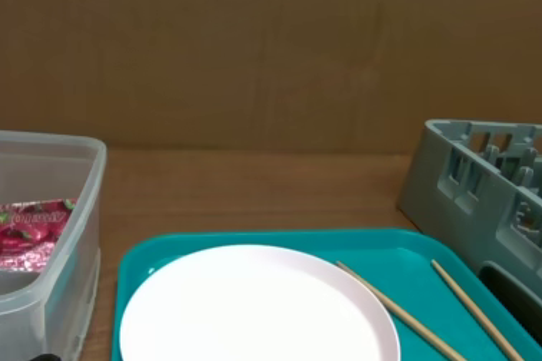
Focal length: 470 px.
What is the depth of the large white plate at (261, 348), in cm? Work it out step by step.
Real size ~ 18.4 cm
Edge pixels: (121, 349), (399, 349)
Size in the image = 399 - 121 = 278 px
Distance = focal length * real size / size in the image = 470 * 18.4 / 278 = 31.1 cm
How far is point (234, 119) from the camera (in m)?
0.611
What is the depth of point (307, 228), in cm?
48.4
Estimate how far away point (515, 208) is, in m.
0.399
